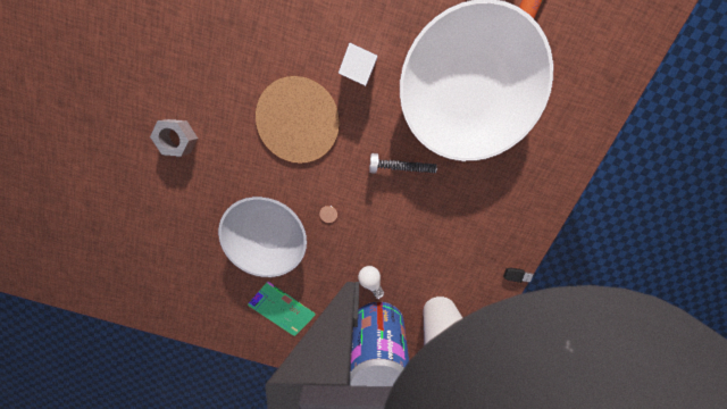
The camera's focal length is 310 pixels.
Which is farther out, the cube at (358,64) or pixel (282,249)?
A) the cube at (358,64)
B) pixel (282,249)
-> B)
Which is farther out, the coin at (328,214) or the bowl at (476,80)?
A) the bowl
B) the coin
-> B)
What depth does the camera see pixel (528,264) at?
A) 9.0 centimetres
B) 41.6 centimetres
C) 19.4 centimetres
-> B)
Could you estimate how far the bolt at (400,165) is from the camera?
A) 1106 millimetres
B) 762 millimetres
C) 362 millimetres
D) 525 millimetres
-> C)
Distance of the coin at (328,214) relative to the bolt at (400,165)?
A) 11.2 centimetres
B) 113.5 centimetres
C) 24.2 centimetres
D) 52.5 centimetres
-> A)
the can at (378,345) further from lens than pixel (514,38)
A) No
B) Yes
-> B)
